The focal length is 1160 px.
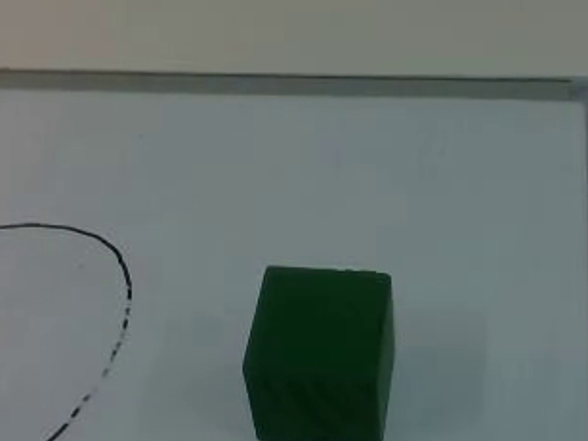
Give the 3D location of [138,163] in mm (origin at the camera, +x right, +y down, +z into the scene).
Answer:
(-74, -27, 574)

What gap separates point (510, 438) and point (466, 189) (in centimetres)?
14.0

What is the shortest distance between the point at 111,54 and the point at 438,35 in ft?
0.571

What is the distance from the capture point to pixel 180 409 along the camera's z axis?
0.465 m

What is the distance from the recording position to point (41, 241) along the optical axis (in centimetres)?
54.2

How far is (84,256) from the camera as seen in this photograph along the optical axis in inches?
20.96

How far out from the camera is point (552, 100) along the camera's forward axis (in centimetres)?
57.2

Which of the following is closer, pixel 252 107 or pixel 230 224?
pixel 230 224

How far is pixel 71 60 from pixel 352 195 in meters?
0.191

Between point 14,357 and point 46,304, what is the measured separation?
3.0 cm

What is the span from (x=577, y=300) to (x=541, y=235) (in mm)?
41

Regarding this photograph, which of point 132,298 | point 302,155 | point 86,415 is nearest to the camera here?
point 86,415

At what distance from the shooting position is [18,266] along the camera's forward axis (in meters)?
0.533

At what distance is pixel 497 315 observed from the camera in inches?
18.84

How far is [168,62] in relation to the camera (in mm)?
633

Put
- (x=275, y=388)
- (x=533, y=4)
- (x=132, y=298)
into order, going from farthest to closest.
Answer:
(x=533, y=4) → (x=132, y=298) → (x=275, y=388)

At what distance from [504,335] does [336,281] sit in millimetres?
83

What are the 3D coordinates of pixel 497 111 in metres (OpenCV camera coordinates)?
(0.100, -0.054, 0.571)

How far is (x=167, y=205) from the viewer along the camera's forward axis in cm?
55.0

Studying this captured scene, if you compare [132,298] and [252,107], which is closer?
[132,298]

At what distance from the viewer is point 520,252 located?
50.2cm

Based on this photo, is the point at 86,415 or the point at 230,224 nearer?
the point at 86,415

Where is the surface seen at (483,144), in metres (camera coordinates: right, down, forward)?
(0.091, -0.037, 0.555)
